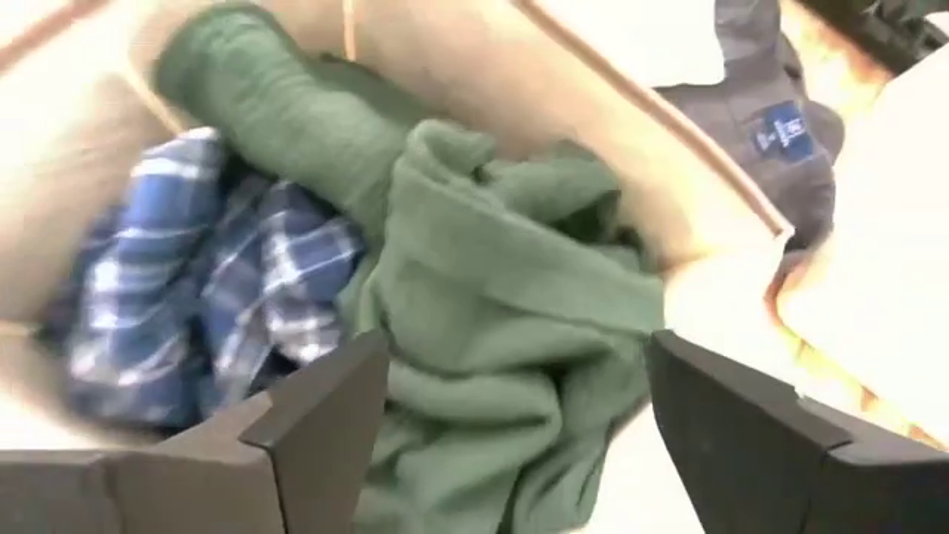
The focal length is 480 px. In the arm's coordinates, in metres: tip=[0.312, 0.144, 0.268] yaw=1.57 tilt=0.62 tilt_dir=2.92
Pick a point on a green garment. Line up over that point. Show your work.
Green garment: pixel (506, 287)
Spot straight below the gripper: (467, 374)
Error right in the image: about 0.015 m
Error up in the image: about 0.036 m
Image right, in the arm's axes = (cos(yaw), sin(yaw)) = (cos(1.57), sin(1.57)) = (0.001, 1.000)
Image up, in the arm's axes = (-sin(yaw), cos(yaw)) = (-1.000, 0.001)
Move = error right * image right + error up * image up = 0.015 * (0.001, 1.000) + 0.036 * (-1.000, 0.001) = (-0.036, 0.015) m
Target = tip + move = (0.312, 0.144) + (-0.036, 0.015) = (0.276, 0.159) m
Distance to move = sqrt((-0.036)^2 + 0.015^2) = 0.039 m
Lined up already (within 0.02 m)? 0.039 >= 0.02, so no
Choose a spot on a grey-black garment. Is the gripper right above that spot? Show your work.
Grey-black garment: pixel (779, 132)
Spot straight below the gripper: (467, 374)
Error right in the image: about 0.243 m
Error up in the image: about 0.179 m
Image right, in the arm's axes = (cos(yaw), sin(yaw)) = (cos(1.57), sin(1.57)) = (0.001, 1.000)
Image up, in the arm's axes = (-sin(yaw), cos(yaw)) = (-1.000, 0.001)
Move = error right * image right + error up * image up = 0.243 * (0.001, 1.000) + 0.179 * (-1.000, 0.001) = (-0.179, 0.243) m
Target = tip + move = (0.312, 0.144) + (-0.179, 0.243) = (0.133, 0.387) m
Distance to move = sqrt((-0.179)^2 + 0.243^2) = 0.302 m
Lined up (within 0.02 m)? 0.302 >= 0.02, so no
